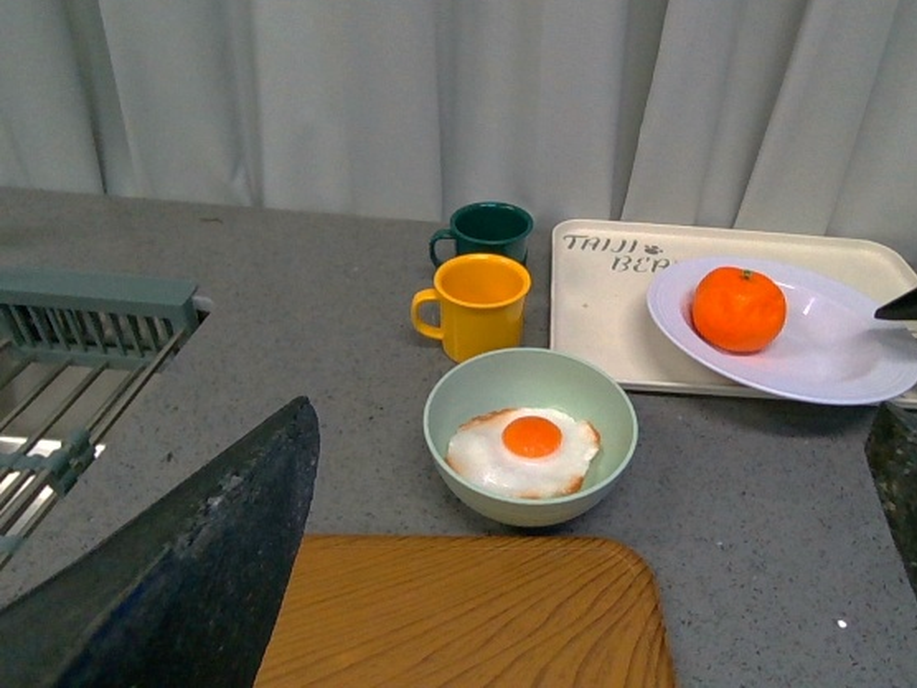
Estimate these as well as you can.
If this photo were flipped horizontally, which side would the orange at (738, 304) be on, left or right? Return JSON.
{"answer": "left"}
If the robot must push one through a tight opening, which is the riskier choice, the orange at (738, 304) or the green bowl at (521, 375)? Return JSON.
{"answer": "the green bowl"}
